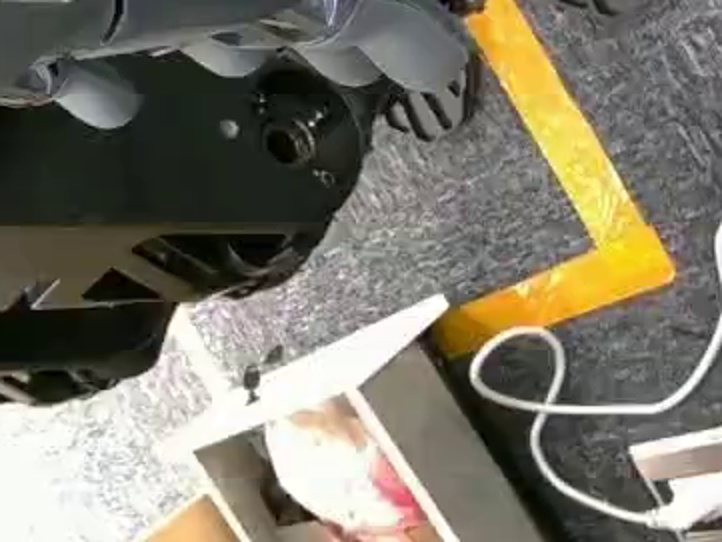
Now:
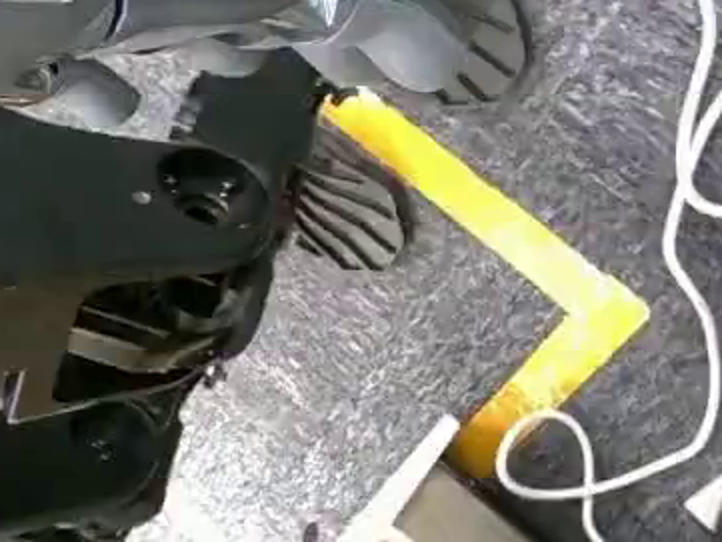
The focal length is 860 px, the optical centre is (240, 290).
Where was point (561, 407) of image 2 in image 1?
[551, 326]
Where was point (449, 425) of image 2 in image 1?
[438, 303]
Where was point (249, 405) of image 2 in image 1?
hidden
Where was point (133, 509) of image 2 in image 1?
[125, 364]
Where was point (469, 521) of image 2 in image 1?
[425, 396]
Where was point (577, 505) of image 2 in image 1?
[530, 415]
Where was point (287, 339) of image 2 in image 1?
hidden
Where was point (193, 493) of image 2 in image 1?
hidden
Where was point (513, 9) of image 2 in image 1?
out of view
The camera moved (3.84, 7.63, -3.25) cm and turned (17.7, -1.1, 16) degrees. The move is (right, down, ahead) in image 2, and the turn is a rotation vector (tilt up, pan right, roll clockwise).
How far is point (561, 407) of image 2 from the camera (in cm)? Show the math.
In image 1: (551, 326)
Lens distortion: small
Without the rotation = (551, 326) rotated by (-17.7, 1.1, -16) degrees = (621, 504)
Disparity in y = 504 - 407 = 97 px
Pixels from centre = 504 - 290 = 214 px
Depth = (focal length · move down - pixels from centre · move ahead) / disparity = (860 · 7.63 - 214 · (-3.25)) / 97 = (6561.8 - (-695.5)) / 97 = 7257.3 / 97 = 74.8 cm
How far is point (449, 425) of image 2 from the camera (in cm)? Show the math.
In image 1: (438, 303)
Lens distortion: small
Without the rotation = (438, 303) rotated by (-17.7, 1.1, -16) degrees = (498, 514)
Disparity in y = 514 - 425 = 89 px
Pixels from centre = 514 - 290 = 224 px
Depth = (focal length · move down - pixels from centre · move ahead) / disparity = (860 · 7.63 - 224 · (-3.25)) / 89 = (6561.8 - (-728)) / 89 = 7289.8 / 89 = 81.9 cm
